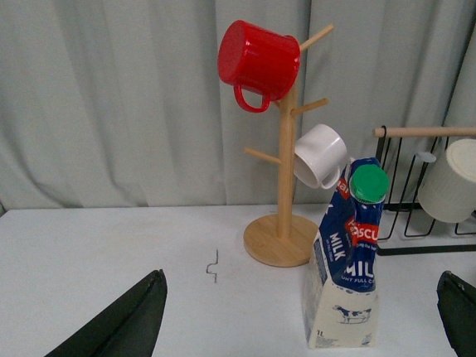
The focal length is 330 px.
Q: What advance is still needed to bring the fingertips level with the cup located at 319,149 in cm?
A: About 34.7 centimeters
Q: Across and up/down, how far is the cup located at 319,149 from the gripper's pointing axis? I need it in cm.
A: Right: 6.5 centimeters, down: 9.1 centimeters
